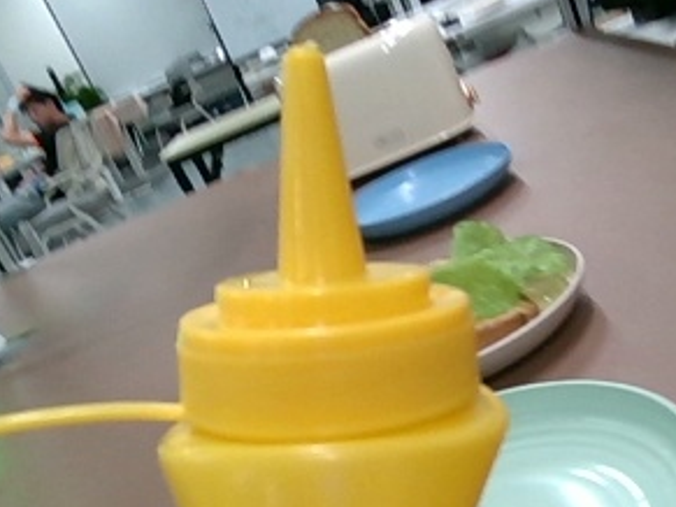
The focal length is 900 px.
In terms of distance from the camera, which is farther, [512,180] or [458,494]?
[512,180]

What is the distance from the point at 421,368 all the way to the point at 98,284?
1249 mm

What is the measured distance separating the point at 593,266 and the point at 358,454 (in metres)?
0.56

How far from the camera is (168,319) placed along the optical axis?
3.191 ft

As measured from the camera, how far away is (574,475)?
0.39 meters

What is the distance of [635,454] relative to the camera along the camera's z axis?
381mm

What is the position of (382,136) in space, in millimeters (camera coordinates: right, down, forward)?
(60, -150, 1191)

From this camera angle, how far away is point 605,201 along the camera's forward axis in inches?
29.30

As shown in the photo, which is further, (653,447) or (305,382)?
(653,447)

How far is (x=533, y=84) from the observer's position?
1357 millimetres

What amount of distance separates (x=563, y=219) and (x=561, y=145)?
24.2 centimetres

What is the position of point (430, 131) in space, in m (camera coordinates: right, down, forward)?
(0.123, -0.157, 1.187)

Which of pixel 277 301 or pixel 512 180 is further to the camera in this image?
pixel 512 180

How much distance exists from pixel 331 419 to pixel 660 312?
0.46 meters

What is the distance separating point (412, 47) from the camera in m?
1.17

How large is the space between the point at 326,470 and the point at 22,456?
0.73 metres

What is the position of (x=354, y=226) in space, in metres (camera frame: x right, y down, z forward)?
(0.002, -0.003, 0.112)

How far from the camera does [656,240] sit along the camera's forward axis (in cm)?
62.0

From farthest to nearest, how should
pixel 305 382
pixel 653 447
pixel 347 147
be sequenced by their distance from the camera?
pixel 347 147
pixel 653 447
pixel 305 382

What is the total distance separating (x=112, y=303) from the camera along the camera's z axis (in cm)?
115.7

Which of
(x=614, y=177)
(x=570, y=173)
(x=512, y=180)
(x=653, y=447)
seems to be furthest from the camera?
(x=512, y=180)

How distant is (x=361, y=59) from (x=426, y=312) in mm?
1093

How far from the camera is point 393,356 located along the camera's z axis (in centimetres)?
10.2
